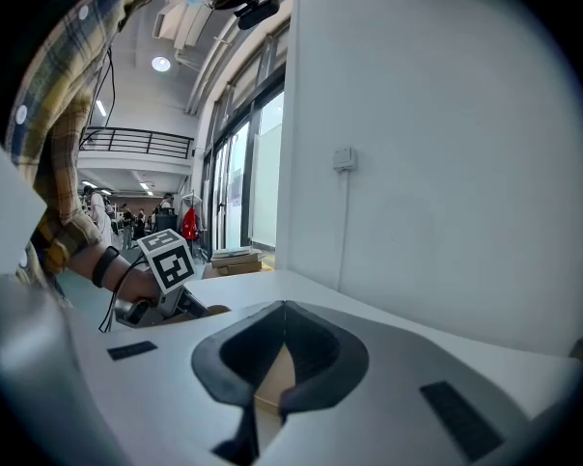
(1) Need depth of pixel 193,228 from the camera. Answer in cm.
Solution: 234
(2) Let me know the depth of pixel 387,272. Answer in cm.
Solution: 42
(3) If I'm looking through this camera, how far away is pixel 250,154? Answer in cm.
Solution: 156
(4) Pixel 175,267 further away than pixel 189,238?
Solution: no
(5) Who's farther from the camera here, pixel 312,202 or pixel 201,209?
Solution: pixel 201,209
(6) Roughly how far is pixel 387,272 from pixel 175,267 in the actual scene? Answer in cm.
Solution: 54
